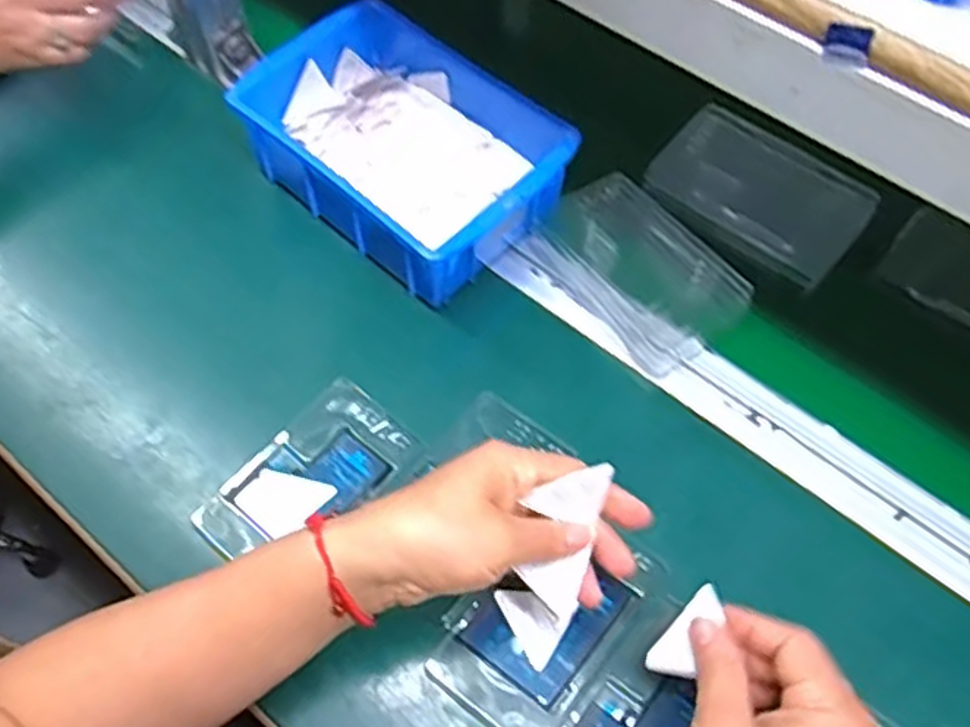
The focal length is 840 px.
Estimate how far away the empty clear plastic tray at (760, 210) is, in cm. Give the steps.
Endpoints: (665, 146), (849, 250)
True size ~ 13.9 cm
Size in the image = sqrt((849 - 665)**2 + (250 - 146)**2) = 211 px
Depth = focal length * true size / size in the image = 840 * 13.9 / 211 = 55.3 cm
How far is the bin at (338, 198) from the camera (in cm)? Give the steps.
Endpoints: (281, 44), (521, 237)
True size ~ 20.9 cm
Size in the image = sqrt((521 - 281)**2 + (237 - 44)**2) = 308 px
Depth = focal length * true size / size in the image = 840 * 20.9 / 308 = 57.0 cm
